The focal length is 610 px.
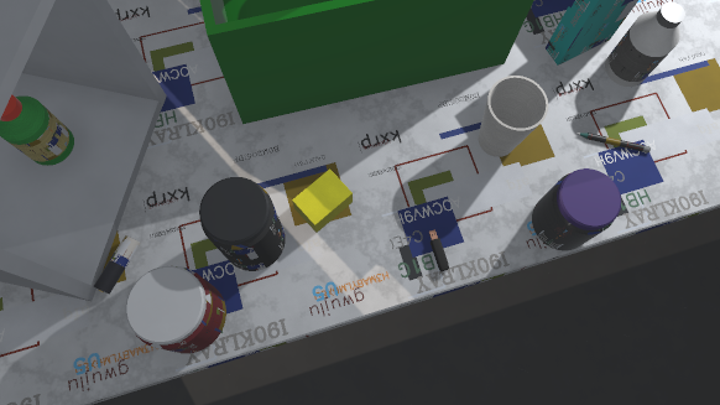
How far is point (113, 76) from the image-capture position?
0.772m

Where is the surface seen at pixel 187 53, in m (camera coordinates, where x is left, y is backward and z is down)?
(0.244, -0.859, -0.211)

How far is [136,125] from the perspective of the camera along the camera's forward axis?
0.808 metres

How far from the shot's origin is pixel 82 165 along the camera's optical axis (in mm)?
791

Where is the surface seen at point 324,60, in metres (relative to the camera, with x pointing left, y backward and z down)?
(0.042, -0.723, -0.171)

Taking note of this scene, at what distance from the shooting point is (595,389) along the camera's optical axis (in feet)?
4.413

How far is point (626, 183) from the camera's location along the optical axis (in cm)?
81.1

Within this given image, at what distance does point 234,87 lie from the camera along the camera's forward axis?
2.394ft

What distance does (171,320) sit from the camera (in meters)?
0.643

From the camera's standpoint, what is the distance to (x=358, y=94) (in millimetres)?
834

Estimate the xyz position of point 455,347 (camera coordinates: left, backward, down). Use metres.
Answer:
(-0.214, -1.368, 0.320)

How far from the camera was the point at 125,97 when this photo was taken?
820 millimetres
